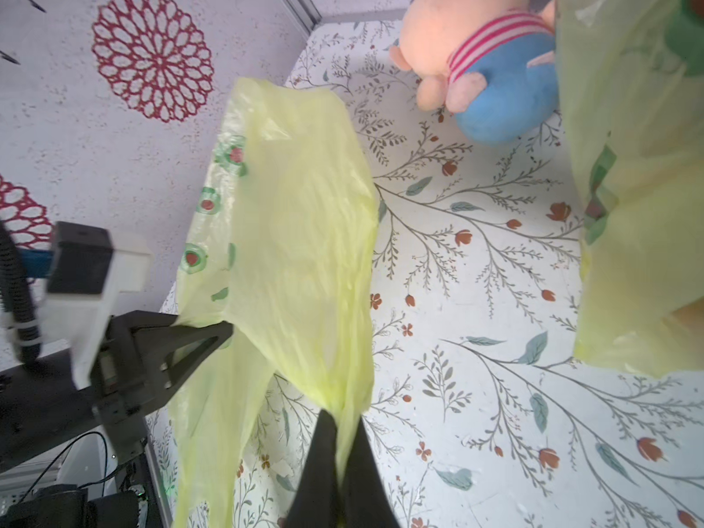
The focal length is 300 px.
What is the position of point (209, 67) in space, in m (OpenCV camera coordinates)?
(-0.256, -0.328, 0.510)

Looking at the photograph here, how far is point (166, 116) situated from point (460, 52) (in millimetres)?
492

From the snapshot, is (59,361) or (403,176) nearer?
(59,361)

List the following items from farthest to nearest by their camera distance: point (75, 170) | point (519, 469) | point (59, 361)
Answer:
1. point (75, 170)
2. point (519, 469)
3. point (59, 361)

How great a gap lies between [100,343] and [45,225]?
43.4 cm

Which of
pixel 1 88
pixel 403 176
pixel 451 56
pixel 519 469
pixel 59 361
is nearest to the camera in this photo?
pixel 59 361

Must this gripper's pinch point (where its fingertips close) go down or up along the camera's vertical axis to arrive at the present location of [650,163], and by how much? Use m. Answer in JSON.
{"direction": "up", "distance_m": 0.085}

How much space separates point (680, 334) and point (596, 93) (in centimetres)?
11.8

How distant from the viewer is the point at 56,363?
0.189 metres

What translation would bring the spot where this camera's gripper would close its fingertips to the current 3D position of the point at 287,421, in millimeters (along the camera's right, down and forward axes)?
(-71, 117, 238)

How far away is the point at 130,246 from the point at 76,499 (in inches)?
14.01

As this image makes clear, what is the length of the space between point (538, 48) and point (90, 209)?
644 mm

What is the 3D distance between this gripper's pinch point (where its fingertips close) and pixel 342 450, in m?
0.021

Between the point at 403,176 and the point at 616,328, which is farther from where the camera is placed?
the point at 403,176

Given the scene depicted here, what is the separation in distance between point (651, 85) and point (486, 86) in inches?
5.71

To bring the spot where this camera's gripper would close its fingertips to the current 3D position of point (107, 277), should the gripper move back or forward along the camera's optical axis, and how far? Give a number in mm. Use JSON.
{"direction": "forward", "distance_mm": 83}

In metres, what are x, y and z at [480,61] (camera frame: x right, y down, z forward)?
(0.100, -0.148, 0.233)

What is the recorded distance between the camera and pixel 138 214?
534 millimetres

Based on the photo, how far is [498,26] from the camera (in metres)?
0.235

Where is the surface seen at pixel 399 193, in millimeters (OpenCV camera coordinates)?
(53, -75, 337)

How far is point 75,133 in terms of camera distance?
432 millimetres

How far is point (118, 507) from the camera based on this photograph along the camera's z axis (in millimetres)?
375

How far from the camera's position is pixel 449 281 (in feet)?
0.916

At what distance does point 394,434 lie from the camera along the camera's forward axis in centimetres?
26.8

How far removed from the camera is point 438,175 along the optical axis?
317 millimetres

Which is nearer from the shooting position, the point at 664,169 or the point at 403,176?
the point at 664,169

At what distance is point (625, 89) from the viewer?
11.4cm
